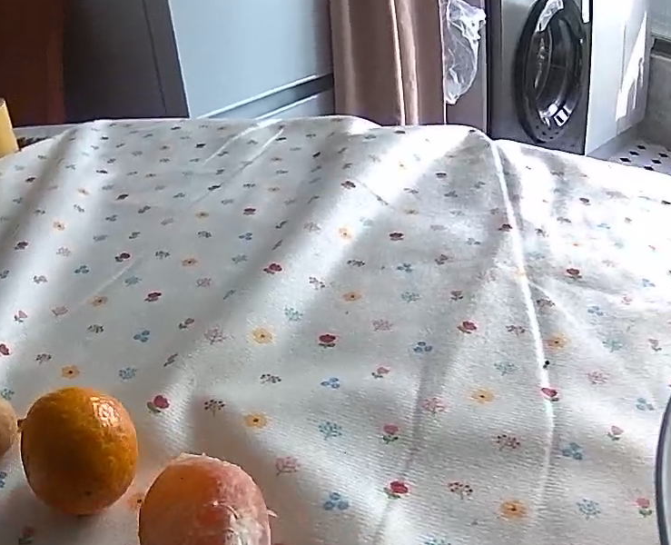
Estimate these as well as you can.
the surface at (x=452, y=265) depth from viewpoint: 30.9 centimetres
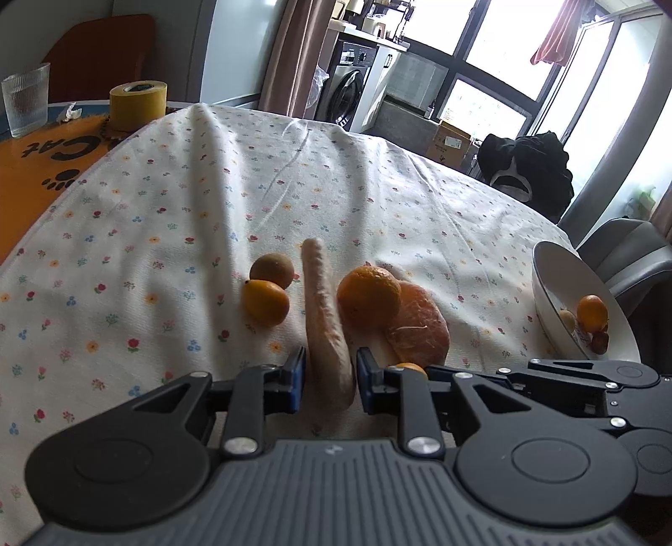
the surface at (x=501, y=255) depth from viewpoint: 32.1 centimetres
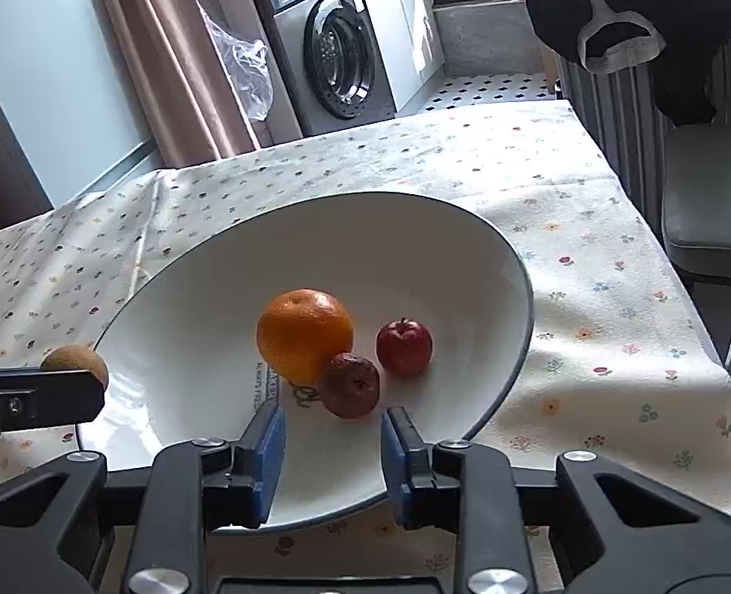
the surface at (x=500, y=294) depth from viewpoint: 23.3 centimetres
